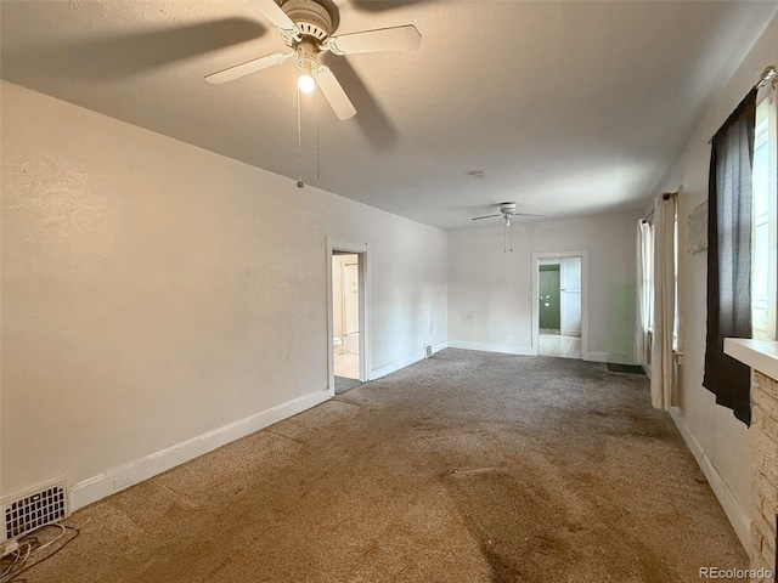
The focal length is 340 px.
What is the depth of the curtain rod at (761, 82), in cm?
139.4
